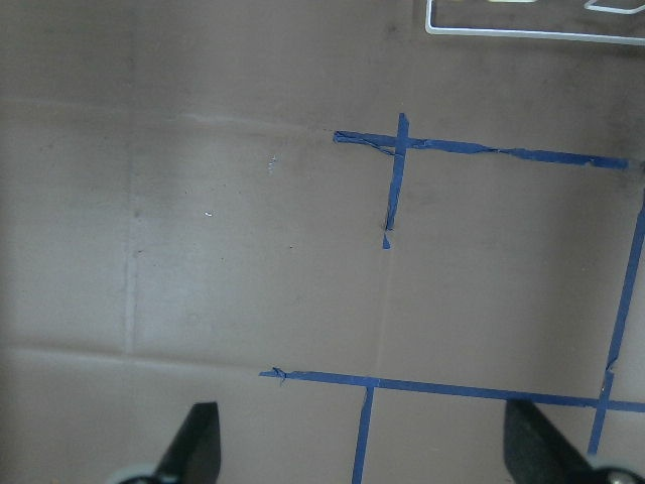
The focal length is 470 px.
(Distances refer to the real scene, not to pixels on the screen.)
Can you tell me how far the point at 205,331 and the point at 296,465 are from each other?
6.86 inches

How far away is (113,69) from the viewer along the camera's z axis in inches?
16.92

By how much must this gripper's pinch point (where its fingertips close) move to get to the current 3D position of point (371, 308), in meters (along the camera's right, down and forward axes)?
(0.035, 0.008, 0.306)

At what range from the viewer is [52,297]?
1.534ft

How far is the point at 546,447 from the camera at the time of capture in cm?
11.8

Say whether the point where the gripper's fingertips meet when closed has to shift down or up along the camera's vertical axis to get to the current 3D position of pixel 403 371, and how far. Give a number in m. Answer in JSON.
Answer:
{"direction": "down", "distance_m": 0.074}

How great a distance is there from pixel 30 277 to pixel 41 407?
0.14 meters

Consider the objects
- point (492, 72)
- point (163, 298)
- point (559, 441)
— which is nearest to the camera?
point (559, 441)

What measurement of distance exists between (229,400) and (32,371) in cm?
20.5

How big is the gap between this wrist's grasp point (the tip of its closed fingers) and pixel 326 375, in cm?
32.8

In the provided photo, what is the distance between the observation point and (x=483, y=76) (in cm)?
42.8

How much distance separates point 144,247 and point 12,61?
8.18 inches

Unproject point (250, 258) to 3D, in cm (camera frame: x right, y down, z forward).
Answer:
(-7.3, 1.6, 45.9)

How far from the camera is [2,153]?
1.456ft

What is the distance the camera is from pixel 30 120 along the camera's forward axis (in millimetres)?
438

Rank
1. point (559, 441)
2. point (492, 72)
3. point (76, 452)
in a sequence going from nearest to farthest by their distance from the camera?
point (559, 441) → point (492, 72) → point (76, 452)

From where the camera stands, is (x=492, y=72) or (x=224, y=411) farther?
(x=224, y=411)

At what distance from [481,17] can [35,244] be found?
47.1cm

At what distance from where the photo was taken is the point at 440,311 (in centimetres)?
46.5

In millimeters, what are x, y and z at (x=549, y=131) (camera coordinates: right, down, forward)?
(209, -103, 435)

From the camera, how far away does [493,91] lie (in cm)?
43.0

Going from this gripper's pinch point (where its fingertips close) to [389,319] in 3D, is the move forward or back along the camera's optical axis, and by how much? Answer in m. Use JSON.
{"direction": "forward", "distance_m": 0.307}

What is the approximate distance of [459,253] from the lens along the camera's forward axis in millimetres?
456

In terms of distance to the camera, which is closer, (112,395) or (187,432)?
(187,432)

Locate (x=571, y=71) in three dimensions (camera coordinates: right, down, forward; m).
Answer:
(0.225, -0.156, 0.426)

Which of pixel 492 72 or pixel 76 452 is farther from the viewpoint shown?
pixel 76 452

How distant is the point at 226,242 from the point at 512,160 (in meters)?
0.28
